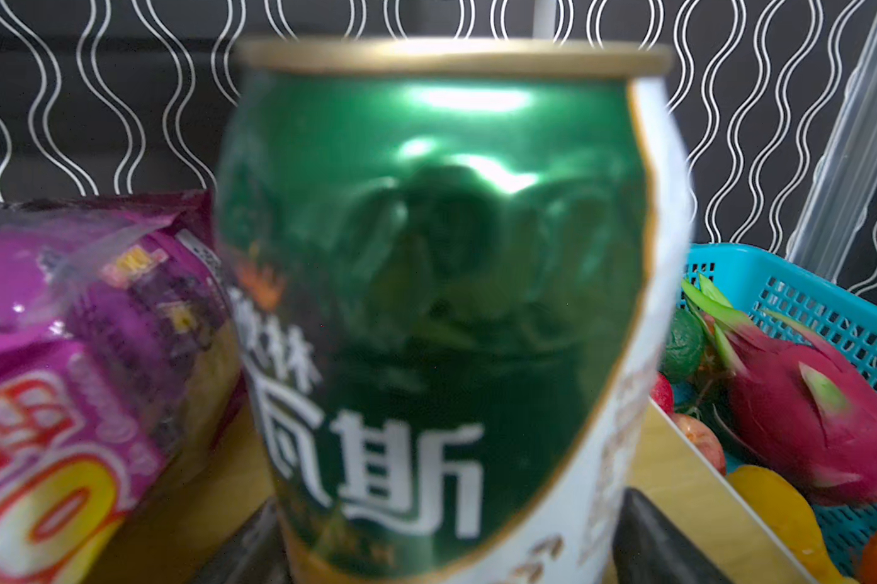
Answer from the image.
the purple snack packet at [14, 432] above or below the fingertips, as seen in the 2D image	above
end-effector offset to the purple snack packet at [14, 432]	5.9 centimeters left, 4.4 centimeters up, 1.9 centimeters back
